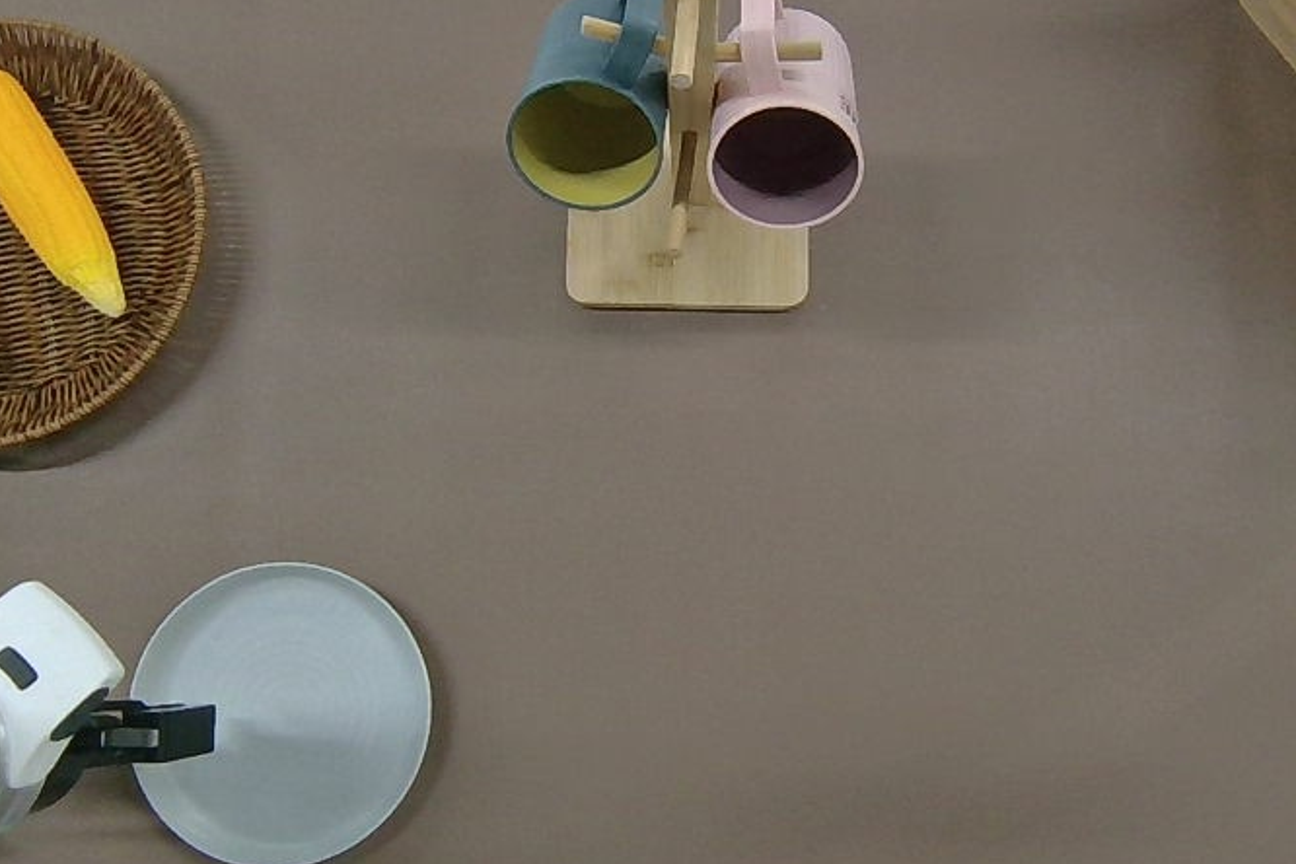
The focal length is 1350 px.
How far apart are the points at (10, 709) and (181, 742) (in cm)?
13.0
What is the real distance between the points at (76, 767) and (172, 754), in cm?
4.8
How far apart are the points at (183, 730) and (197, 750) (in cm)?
2.0
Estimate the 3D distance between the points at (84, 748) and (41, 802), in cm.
3.2
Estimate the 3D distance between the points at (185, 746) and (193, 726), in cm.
2.4
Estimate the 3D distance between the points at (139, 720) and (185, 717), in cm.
3.4
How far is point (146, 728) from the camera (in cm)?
71.3
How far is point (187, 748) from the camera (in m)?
0.739
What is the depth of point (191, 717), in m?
0.743
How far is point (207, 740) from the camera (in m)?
0.761
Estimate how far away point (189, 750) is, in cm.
73.9
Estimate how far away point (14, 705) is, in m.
0.615
